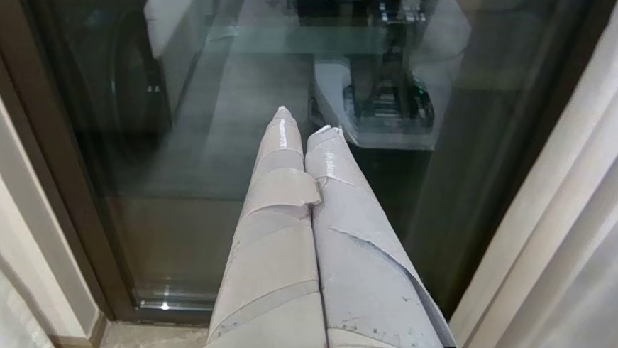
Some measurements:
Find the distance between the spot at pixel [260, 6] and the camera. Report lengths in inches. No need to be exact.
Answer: About 27 inches from the camera.
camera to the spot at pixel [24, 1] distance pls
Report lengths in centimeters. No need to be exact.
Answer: It's roughly 65 centimeters from the lens.
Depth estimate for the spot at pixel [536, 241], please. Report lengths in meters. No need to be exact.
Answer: 0.84 meters or so.
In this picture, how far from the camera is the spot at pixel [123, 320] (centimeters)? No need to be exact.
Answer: Roughly 123 centimeters.
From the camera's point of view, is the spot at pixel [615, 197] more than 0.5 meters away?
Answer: yes
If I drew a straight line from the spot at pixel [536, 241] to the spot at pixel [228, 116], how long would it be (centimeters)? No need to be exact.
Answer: About 59 centimeters apart.
